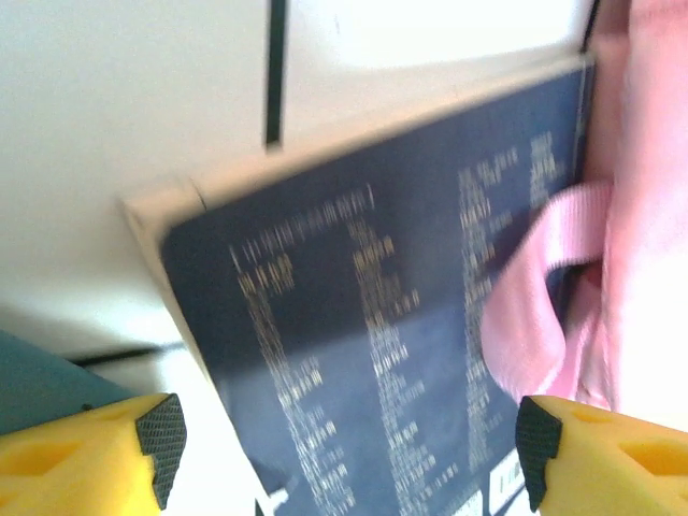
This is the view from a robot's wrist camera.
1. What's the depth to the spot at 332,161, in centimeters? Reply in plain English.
From where the picture was taken, the spot at 332,161 is about 8.5 centimeters away.
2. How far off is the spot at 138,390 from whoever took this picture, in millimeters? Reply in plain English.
Relative to the camera, the spot at 138,390 sits at a depth of 95 millimeters.
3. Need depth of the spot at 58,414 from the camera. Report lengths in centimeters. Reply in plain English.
From where the picture was taken, the spot at 58,414 is about 7.8 centimeters away.
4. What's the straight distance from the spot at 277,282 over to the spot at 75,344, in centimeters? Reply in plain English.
In the real scene, the spot at 277,282 and the spot at 75,344 are separated by 4.2 centimeters, point to point.
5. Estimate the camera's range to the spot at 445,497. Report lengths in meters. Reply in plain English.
The spot at 445,497 has a depth from the camera of 0.158 meters.
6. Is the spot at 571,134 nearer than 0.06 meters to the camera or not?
no
